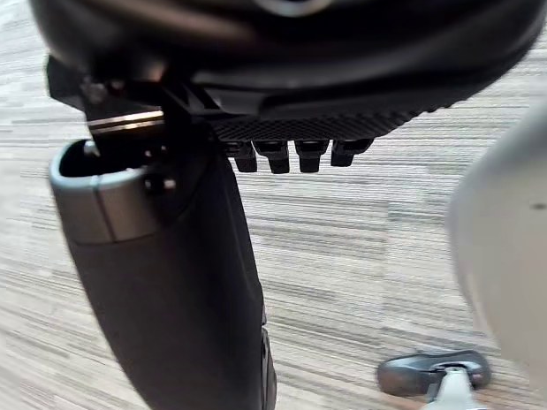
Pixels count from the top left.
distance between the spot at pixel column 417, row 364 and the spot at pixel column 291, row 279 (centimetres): 28.9
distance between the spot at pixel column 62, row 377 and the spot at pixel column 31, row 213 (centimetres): 54.1
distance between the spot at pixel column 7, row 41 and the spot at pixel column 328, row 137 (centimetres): 168.7
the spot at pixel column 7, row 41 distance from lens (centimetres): 111.7
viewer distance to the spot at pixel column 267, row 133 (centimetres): 7.6
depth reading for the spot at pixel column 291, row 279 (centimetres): 60.2
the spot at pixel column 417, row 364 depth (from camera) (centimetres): 49.3
